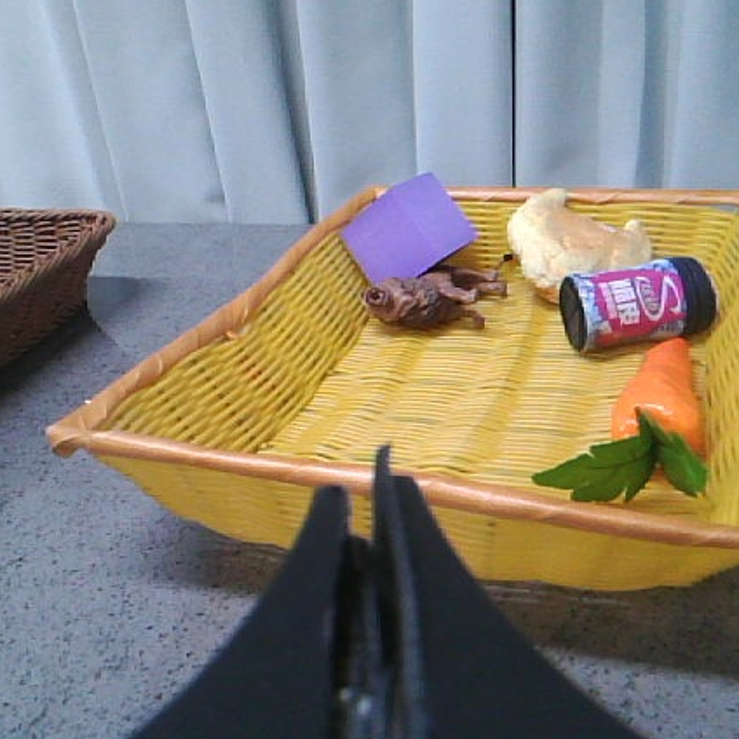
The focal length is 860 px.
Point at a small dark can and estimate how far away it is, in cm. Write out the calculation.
Position in the image: (661, 298)
Edges: (632, 268), (644, 339)
Span in pixels = sqrt((644 - 632)^2 + (339 - 268)^2) = 72 px
Actual span: about 4.2 cm
Distance from the camera = focal length * actual span / span in pixels = 860 * 4.2 / 72 = 50.2 cm
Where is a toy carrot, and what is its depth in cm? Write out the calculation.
Position in the image: (661, 393)
Edges: (619, 396), (696, 396)
Span in pixels = 696 - 619 = 77 px
Actual span: about 3.4 cm
Distance from the camera = focal length * actual span / span in pixels = 860 * 3.4 / 77 = 38.0 cm
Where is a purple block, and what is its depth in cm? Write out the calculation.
Position in the image: (413, 227)
Edges: (359, 262), (452, 200)
Span in pixels = sqrt((452 - 359)^2 + (262 - 200)^2) = 112 px
Actual span: about 7.9 cm
Distance from the camera = focal length * actual span / span in pixels = 860 * 7.9 / 112 = 60.7 cm
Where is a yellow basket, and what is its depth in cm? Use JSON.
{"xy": [271, 403], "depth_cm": 47.3}
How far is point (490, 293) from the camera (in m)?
0.60
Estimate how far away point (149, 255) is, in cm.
78.6
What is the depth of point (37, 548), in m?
0.41
